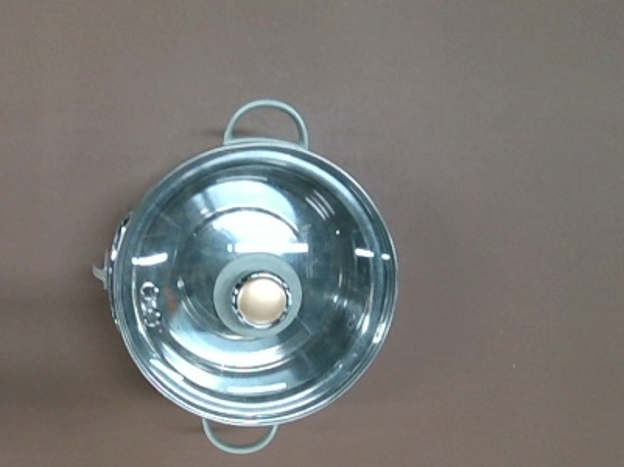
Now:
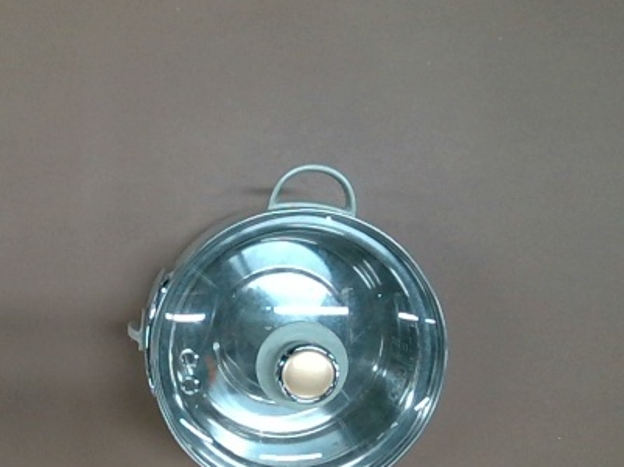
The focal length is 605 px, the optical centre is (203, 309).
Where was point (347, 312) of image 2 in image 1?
[307, 248]
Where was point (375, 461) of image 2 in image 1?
[334, 386]
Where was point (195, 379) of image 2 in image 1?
[156, 311]
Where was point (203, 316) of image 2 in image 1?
[165, 256]
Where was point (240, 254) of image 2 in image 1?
[200, 194]
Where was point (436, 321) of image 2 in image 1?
[387, 250]
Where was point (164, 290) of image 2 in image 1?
[124, 228]
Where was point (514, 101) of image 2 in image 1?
[466, 37]
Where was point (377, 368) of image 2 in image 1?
[336, 300]
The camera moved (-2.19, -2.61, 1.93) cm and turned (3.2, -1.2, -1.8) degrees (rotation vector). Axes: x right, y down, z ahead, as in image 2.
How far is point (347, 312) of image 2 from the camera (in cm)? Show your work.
In image 1: (307, 248)
Lens distortion: small
With the camera's turn undone = (307, 248) rotated by (-3.2, 1.2, 1.8) degrees = (321, 285)
Shift in y = 285 - 312 = -27 px
Pixels from centre = 285 - 309 = -24 px
Depth = (focal length × move down - pixels from centre × move ahead) / shift = (605 × (-2.61) - (-24) × 1.93) / (-27) = (-1579.05 - (-46.32)) / (-27) = -1532.73 / (-27) = 56.8 cm
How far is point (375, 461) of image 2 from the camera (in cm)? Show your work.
In image 1: (334, 386)
Lens distortion: small
With the camera's turn undone = (334, 386) rotated by (-3.2, 1.2, 1.8) degrees = (346, 425)
Shift in y = 425 - 461 = -36 px
Pixels from centre = 425 - 309 = 116 px
Depth = (focal length × move down - pixels from centre × move ahead) / shift = (605 × (-2.61) - 116 × 1.93) / (-36) = (-1579.05 - 223.88) / (-36) = -1802.93 / (-36) = 50.1 cm
